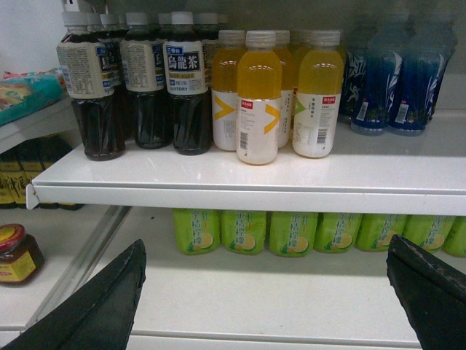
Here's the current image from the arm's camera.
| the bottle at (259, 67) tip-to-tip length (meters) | 0.180 |
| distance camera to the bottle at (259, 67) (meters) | 0.381 |
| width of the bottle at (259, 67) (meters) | 0.058 |
